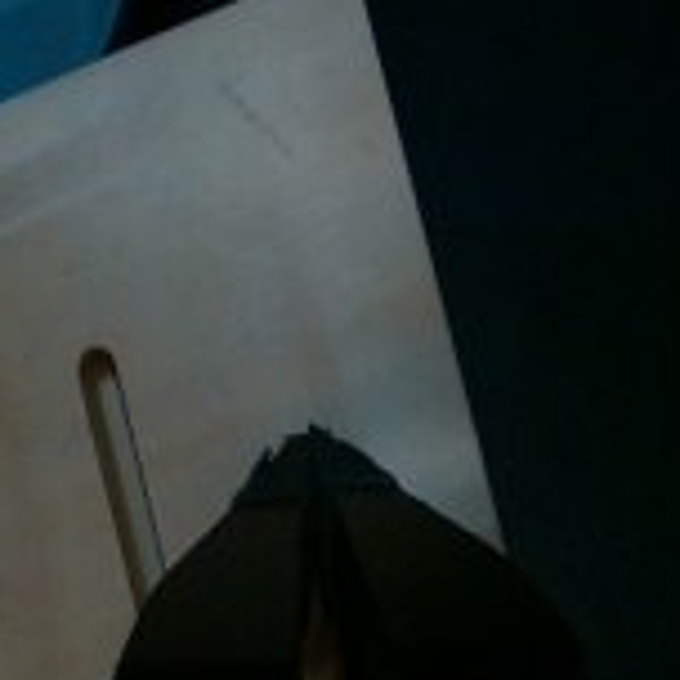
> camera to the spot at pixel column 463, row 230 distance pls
270 mm or so.
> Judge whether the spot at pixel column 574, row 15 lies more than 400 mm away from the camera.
no
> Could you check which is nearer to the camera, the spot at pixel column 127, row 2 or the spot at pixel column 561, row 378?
The closer one is the spot at pixel column 127, row 2.
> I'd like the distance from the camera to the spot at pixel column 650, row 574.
Looks like 269 mm.
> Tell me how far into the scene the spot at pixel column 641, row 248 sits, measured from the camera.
277 mm or so.
